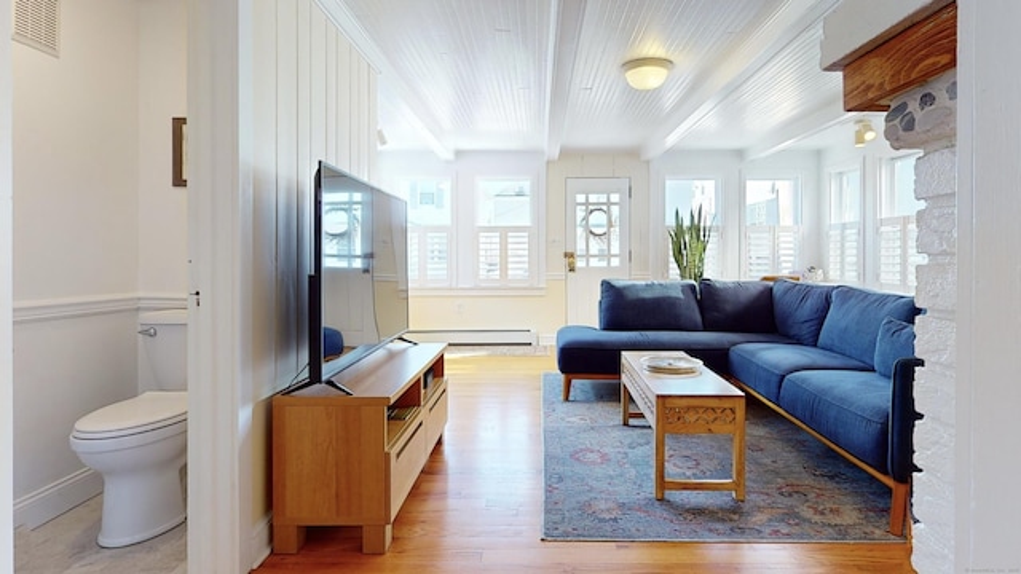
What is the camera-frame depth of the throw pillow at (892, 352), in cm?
256.4
